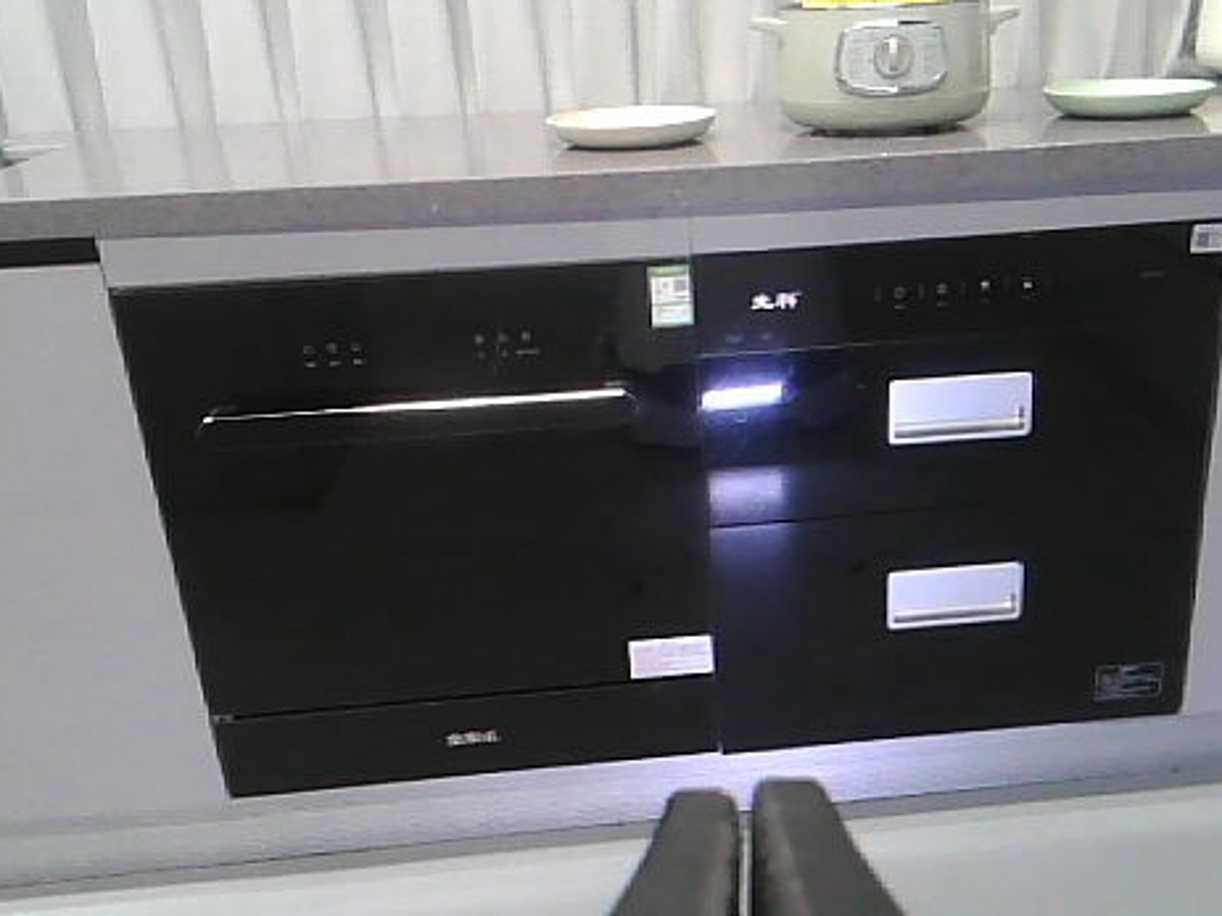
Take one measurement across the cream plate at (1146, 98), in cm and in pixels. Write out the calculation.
True size ≈ 16.9 cm
Opposite edges: (1049, 98), (1204, 98)
Apparent size = 1204 - 1049 = 155 px
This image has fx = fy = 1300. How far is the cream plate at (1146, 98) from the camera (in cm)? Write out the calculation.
Depth = focal length × true size / apparent size = 1300 × 16.9 / 155 = 141.7 cm
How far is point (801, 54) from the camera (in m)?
1.554
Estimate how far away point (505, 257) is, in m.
1.354
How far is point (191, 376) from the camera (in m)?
1.366
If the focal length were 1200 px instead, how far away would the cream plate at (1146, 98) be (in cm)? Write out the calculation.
Depth = focal length × true size / apparent size = 1200 × 16.9 / 155 = 130.8 cm
